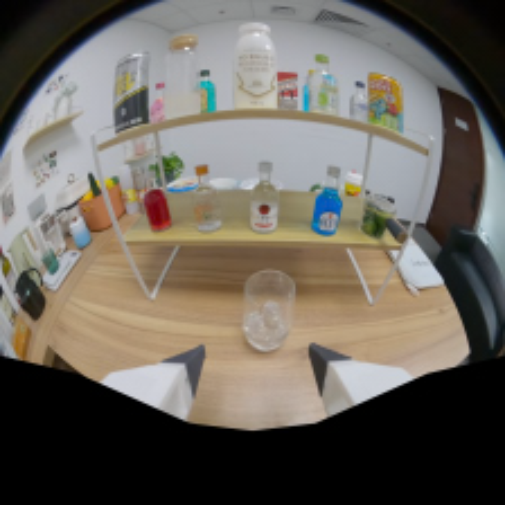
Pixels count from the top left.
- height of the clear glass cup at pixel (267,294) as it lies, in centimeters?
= 13.5
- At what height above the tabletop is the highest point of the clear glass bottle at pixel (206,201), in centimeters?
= 22.6
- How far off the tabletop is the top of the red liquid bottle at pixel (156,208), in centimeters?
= 22.5
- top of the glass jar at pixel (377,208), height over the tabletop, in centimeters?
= 21.4
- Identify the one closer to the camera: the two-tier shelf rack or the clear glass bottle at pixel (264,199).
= clear glass bottle
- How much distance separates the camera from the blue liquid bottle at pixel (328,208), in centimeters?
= 24.8
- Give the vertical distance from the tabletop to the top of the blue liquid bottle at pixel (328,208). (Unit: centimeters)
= 24.7
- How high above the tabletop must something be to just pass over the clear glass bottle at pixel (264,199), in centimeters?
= 25.0
